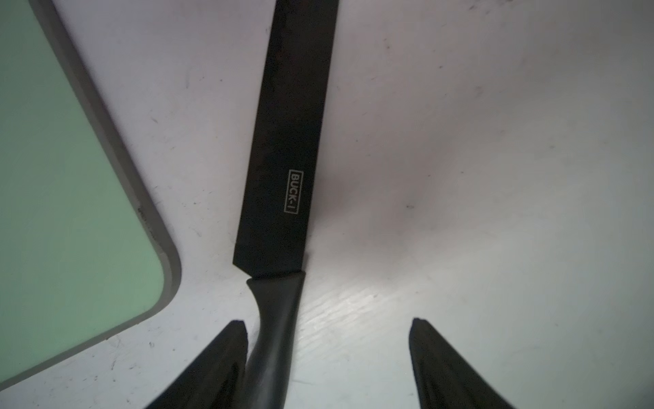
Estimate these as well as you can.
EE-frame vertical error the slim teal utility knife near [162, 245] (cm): not in the image
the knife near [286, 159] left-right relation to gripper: left
